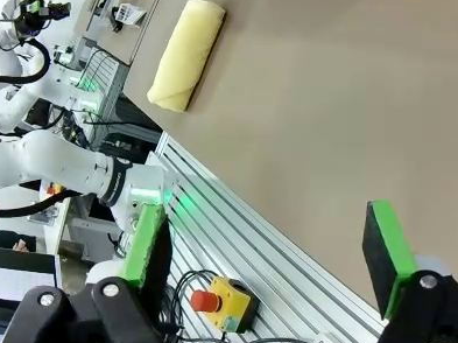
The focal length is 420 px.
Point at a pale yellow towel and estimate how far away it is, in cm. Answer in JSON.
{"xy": [196, 29], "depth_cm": 74.5}
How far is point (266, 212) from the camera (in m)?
0.51
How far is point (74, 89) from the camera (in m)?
2.02
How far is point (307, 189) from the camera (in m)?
0.47
